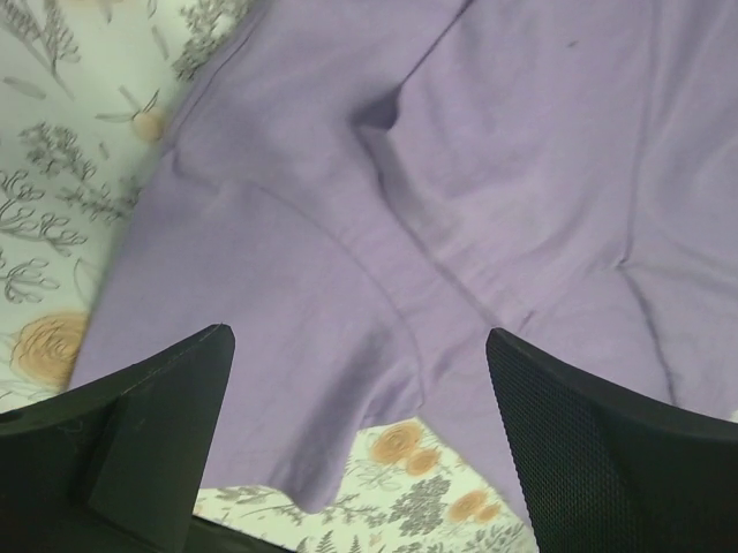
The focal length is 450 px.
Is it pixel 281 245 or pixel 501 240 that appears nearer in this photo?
pixel 281 245

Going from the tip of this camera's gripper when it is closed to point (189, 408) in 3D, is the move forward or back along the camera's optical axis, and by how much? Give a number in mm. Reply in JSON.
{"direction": "back", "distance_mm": 36}

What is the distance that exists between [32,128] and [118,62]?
0.119 ft

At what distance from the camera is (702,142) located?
288 mm

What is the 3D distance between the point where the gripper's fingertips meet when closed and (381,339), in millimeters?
114

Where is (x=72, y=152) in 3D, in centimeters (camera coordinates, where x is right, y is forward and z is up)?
(-10.2, 15.8, 4.5)

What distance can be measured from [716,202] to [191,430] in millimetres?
382

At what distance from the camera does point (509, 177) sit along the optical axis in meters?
0.240

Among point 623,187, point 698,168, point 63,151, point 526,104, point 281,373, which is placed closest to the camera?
point 63,151

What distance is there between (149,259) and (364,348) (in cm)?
12.6

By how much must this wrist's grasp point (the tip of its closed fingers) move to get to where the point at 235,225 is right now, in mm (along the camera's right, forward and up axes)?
(-52, 45, 42)

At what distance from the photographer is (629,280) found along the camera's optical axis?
331 millimetres

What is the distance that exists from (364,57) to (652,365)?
15.53 inches

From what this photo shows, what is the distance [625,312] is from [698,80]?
0.170 meters

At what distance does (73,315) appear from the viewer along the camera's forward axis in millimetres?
186

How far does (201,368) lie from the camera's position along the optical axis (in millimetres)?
121

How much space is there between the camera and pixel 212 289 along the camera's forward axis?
0.672 ft

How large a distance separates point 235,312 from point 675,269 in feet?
1.097

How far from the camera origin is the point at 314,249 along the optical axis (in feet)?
0.706

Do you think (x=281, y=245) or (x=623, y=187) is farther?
(x=623, y=187)

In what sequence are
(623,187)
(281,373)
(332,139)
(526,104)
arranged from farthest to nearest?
(623,187) > (281,373) > (526,104) > (332,139)

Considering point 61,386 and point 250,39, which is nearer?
point 250,39

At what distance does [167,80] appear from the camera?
158 millimetres

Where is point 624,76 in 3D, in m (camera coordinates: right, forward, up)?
(0.140, 0.237, 0.108)

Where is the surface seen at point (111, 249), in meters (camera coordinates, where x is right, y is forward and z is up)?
(-0.099, 0.179, 0.012)

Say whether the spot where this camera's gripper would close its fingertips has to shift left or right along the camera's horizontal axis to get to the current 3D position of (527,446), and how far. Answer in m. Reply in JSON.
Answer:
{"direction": "right", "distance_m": 0.043}

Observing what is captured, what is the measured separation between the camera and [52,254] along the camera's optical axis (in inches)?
6.75
